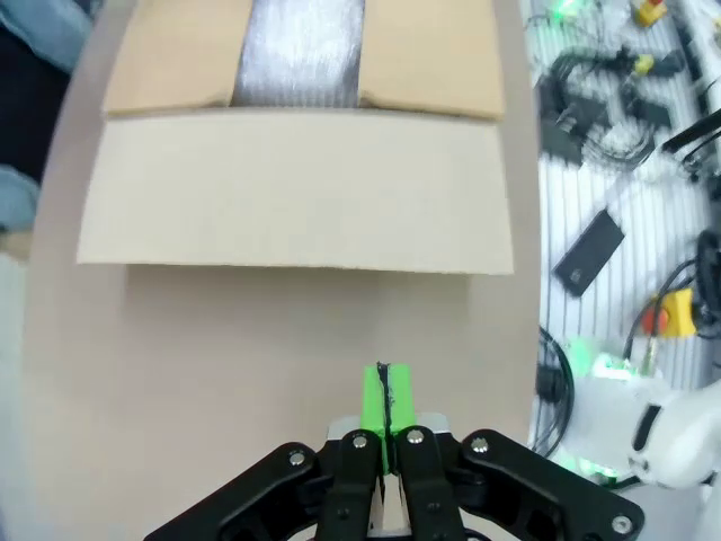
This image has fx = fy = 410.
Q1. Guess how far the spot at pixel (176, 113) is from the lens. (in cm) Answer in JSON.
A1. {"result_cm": 30.1}

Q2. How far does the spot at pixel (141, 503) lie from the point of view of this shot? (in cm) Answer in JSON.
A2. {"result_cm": 35.5}

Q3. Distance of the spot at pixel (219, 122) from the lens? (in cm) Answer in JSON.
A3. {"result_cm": 29.8}

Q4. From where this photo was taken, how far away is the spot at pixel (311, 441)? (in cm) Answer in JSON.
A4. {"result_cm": 37.8}

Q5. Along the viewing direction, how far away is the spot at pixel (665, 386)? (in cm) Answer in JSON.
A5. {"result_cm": 41.1}

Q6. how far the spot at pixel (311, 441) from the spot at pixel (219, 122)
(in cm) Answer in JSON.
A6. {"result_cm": 30.4}

